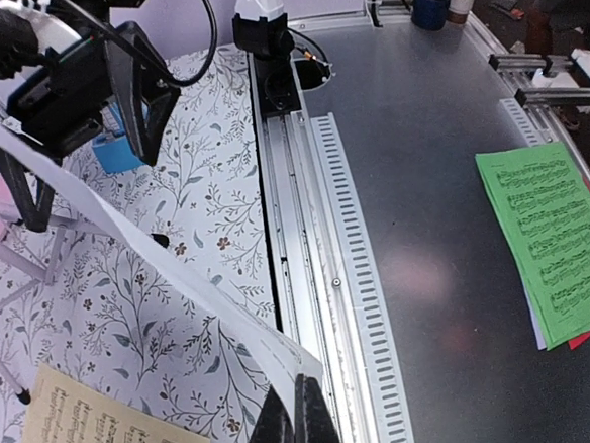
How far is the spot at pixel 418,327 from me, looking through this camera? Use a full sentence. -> Looking through the camera, the spot at pixel 418,327 is about 38.7 cm away.
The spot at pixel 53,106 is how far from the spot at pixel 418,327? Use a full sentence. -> A straight line from the spot at pixel 418,327 to the spot at pixel 53,106 would be 43.0 cm long.
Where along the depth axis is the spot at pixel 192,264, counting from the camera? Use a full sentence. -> The picture puts the spot at pixel 192,264 at a depth of 45.0 cm.
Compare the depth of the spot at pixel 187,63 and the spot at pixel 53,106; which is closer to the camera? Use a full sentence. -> The nearer to the camera, of the spot at pixel 187,63 and the spot at pixel 53,106, is the spot at pixel 53,106.
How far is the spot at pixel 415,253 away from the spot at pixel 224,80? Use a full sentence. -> Taking depth into account, the spot at pixel 415,253 and the spot at pixel 224,80 are 47.1 cm apart.
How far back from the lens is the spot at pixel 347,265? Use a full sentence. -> The spot at pixel 347,265 lies at roughly 43.1 cm from the camera.
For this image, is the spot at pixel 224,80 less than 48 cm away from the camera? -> no
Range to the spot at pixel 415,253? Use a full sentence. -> Along the camera's viewing axis, the spot at pixel 415,253 is 43.1 cm out.
